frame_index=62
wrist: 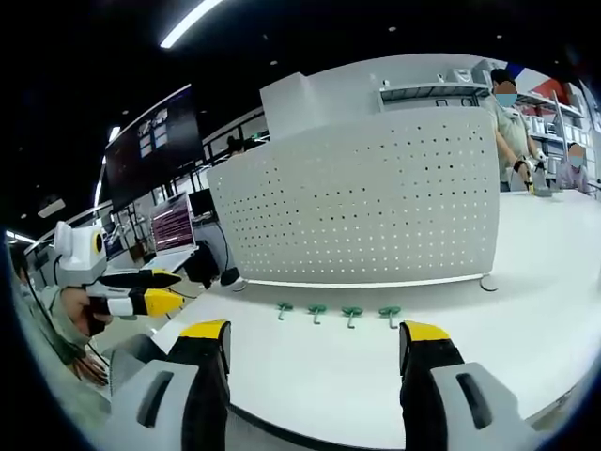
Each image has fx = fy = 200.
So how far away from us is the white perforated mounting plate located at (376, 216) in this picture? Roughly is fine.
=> about 38 cm
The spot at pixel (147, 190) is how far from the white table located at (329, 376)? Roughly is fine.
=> about 89 cm
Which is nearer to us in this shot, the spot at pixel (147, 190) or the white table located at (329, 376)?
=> the white table located at (329, 376)
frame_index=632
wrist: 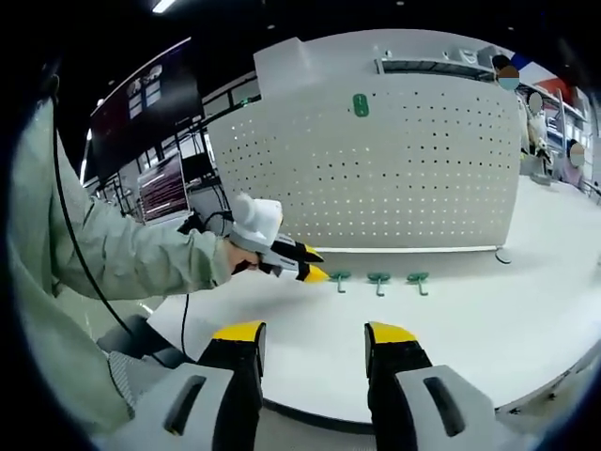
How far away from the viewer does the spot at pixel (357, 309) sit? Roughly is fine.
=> about 31 cm
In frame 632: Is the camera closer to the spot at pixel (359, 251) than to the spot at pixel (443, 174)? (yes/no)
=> no
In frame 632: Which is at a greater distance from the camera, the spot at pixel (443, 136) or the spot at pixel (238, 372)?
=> the spot at pixel (443, 136)
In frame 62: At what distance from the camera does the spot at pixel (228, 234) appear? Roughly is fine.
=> about 56 cm
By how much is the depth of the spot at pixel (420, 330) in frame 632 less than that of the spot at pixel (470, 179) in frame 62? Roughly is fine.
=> 4 cm
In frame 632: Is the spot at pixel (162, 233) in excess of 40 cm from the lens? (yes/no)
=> no
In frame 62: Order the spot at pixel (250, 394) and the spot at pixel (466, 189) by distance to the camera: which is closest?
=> the spot at pixel (250, 394)
